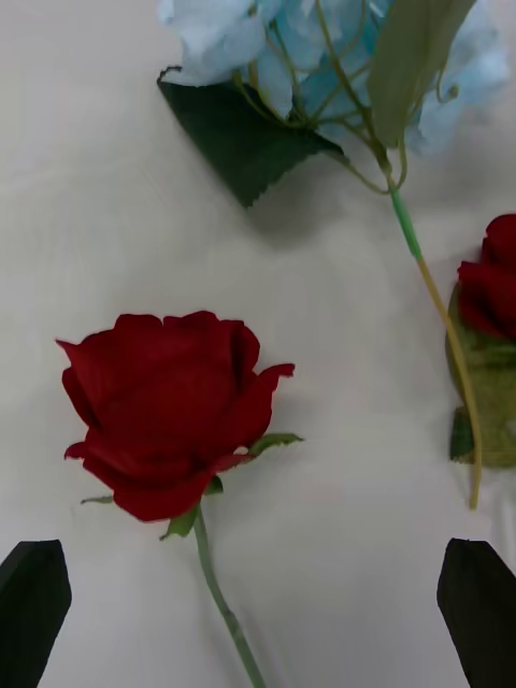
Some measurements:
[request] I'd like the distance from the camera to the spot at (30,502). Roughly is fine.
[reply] about 7 inches
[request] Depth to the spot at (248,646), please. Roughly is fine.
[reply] about 8 inches
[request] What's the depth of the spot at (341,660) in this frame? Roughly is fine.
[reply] about 8 inches
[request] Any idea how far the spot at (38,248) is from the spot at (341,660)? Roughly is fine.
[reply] about 10 inches
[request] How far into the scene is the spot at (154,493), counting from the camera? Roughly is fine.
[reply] about 5 inches
